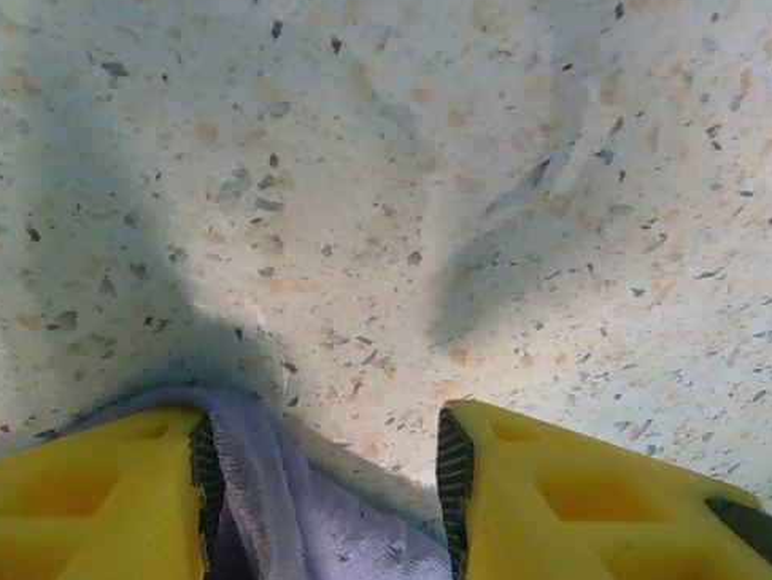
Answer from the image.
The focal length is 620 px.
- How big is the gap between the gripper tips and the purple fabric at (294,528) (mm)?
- approx 22 mm
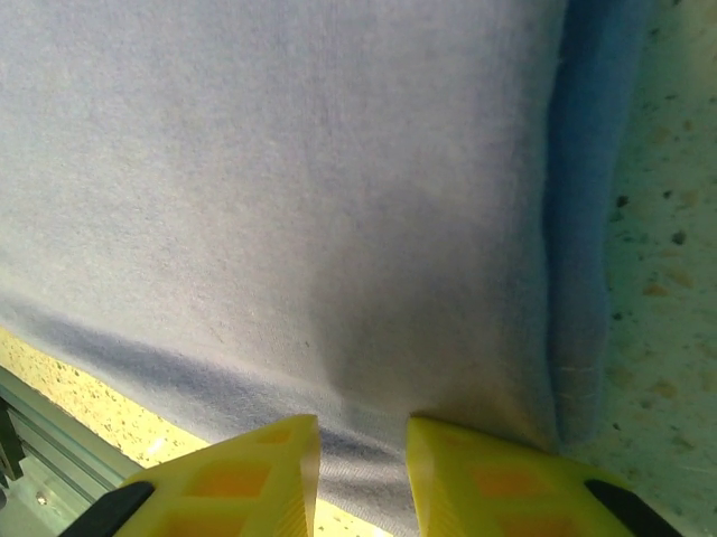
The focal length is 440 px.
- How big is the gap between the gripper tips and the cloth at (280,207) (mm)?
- approx 51 mm
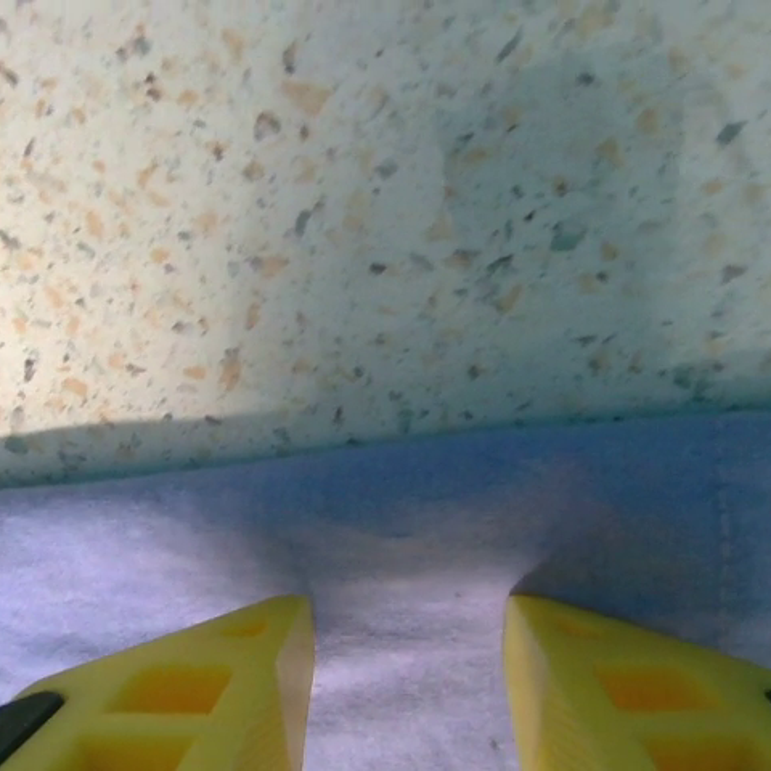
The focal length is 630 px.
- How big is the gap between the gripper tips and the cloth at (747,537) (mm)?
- approx 48 mm
